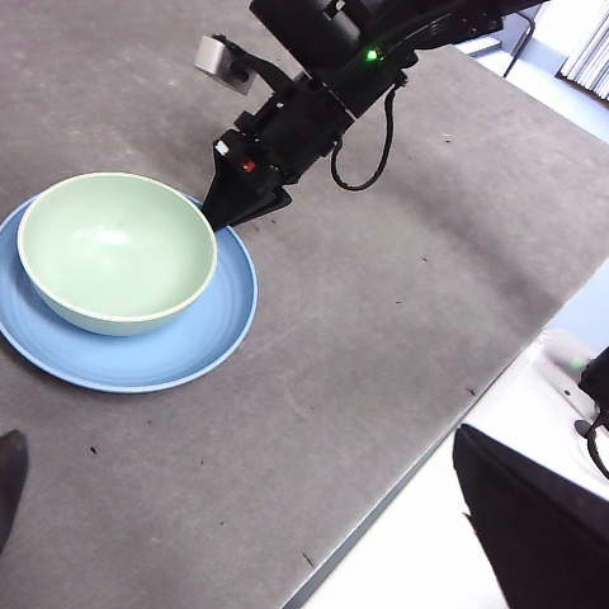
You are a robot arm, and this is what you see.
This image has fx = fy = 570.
Along the approach axis only, how far from the fingertips to the green bowl at (116,250)? I need it in metres.
Roughly 0.358 m.
Along the approach axis only, how far from the fingertips to the blue plate at (208,338)? I need it in metres.
Roughly 0.313 m.
Does the end effector have to travel left to line up with the green bowl at (116,250)? (Y/N)
Y.
How much left-right adjustment before the fingers are lined up with the blue plate at (208,338)? I need it in metres.
0.028 m left.
